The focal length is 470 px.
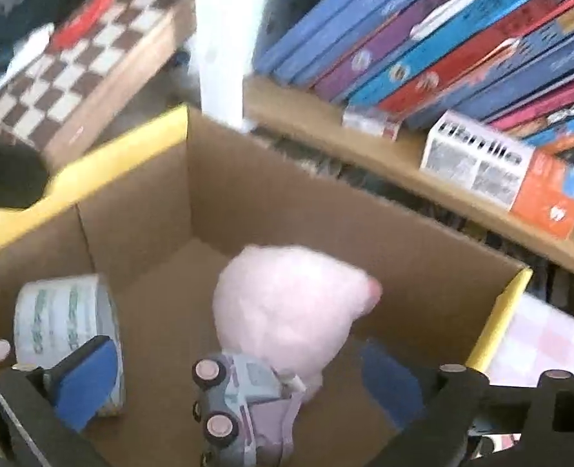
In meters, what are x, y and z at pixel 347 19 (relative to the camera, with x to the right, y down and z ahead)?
(0.063, -0.207, 0.434)

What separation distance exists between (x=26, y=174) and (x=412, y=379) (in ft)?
0.356

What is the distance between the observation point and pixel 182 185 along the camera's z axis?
350 mm

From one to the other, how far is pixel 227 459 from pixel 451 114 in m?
0.349

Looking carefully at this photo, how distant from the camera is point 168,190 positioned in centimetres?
33.9

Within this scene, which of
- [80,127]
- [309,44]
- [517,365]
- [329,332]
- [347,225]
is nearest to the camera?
[329,332]

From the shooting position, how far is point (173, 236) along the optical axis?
0.367 meters

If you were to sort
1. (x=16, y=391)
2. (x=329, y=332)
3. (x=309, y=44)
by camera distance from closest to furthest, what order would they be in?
1. (x=16, y=391)
2. (x=329, y=332)
3. (x=309, y=44)

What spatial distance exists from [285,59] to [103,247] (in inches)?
11.93

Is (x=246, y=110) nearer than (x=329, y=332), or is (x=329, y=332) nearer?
(x=329, y=332)

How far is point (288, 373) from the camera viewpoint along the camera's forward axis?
8.89 inches

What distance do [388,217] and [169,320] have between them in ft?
0.558

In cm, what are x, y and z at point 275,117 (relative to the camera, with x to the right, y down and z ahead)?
(-1.0, -11.5, 46.9)

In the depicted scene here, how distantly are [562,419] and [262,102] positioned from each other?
452mm

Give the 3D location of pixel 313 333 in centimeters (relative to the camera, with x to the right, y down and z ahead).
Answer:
(1.3, 4.9, 23.6)

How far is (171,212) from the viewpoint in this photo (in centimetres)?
35.2

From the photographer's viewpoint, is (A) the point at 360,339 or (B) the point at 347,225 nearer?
(B) the point at 347,225

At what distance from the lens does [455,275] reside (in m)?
0.242

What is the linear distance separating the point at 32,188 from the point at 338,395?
234 mm

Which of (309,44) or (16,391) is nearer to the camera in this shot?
(16,391)

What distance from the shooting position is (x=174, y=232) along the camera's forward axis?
1.205 ft

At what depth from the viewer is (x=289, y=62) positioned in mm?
498

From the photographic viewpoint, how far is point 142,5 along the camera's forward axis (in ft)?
1.515
